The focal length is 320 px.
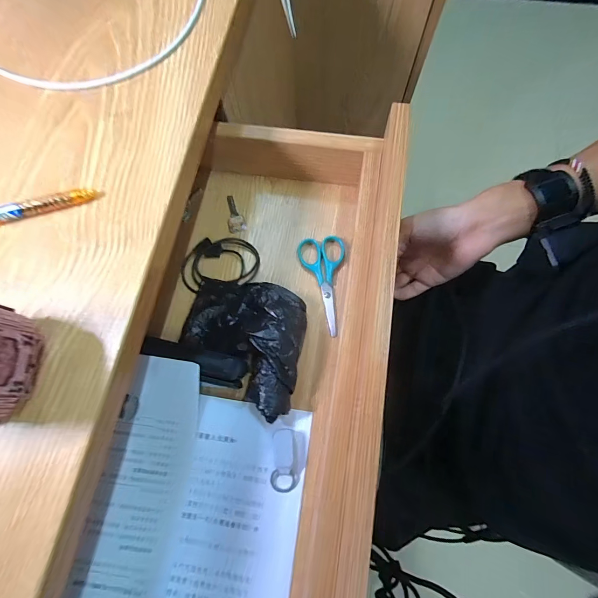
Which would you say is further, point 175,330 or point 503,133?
point 503,133

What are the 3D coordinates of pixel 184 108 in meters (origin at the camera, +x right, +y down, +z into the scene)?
(-0.101, -0.169, 0.282)

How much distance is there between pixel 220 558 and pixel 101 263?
10.57 inches

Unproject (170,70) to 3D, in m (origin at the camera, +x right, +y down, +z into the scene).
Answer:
(-0.119, -0.212, 0.295)

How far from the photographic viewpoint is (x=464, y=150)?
6.560 ft

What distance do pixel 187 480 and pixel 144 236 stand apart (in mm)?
225

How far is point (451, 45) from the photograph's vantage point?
1.503m

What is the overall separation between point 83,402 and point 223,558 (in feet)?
0.629

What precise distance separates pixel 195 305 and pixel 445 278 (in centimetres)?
27.5

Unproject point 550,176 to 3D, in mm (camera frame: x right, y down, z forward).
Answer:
(231, -112, 292)

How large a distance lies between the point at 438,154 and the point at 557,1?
0.770 meters

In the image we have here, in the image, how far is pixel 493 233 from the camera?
0.994 ft

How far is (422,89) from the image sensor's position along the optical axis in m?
1.664

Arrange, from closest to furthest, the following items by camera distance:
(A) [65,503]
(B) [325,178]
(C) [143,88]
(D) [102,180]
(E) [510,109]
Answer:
1. (A) [65,503]
2. (D) [102,180]
3. (C) [143,88]
4. (B) [325,178]
5. (E) [510,109]

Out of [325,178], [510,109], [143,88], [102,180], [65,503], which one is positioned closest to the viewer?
[65,503]

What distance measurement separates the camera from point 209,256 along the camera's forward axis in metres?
0.363

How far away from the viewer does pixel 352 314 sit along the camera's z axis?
0.917 feet

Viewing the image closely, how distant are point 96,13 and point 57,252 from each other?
0.266m

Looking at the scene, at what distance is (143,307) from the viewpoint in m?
0.241

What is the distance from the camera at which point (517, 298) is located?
0.292 metres

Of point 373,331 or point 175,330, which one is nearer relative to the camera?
point 373,331

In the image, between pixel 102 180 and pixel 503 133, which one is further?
pixel 503 133

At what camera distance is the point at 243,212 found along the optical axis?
38.2 cm
